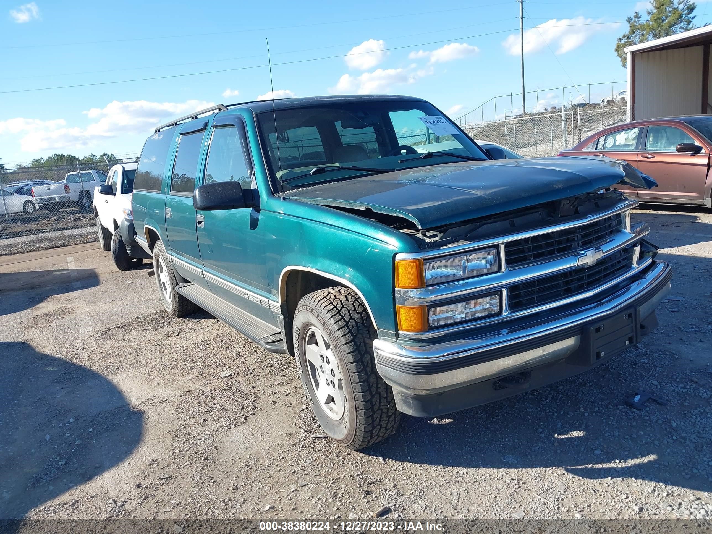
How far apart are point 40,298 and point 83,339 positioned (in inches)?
114

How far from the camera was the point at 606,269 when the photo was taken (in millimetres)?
3109

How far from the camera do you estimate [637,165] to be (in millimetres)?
9312

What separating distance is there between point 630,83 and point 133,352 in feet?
54.1

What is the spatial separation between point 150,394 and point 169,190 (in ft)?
6.64

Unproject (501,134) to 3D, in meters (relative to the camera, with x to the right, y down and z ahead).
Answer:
(6.59, -6.01, 25.86)

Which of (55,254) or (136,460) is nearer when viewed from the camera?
(136,460)

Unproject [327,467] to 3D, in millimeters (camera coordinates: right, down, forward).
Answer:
(-156, 1102, 3133)

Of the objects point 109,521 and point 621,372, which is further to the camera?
point 621,372

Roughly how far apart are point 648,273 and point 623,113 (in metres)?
30.0

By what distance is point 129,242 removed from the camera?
29.5 feet

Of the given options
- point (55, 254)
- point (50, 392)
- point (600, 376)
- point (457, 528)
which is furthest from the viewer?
point (55, 254)

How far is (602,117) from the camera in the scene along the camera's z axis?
2884 cm

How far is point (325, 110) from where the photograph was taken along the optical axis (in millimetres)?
4148

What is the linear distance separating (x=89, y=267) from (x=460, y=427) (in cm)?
915

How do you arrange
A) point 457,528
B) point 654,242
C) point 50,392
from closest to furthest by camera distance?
1. point 457,528
2. point 50,392
3. point 654,242

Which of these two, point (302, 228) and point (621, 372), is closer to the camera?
point (302, 228)

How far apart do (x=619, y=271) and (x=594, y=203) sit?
0.43 m

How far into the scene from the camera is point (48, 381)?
483cm

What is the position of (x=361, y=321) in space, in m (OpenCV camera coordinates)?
(0.03, 0.28, 2.93)

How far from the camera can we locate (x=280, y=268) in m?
3.48

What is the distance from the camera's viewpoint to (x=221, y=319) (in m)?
4.55

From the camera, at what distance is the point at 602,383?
145 inches
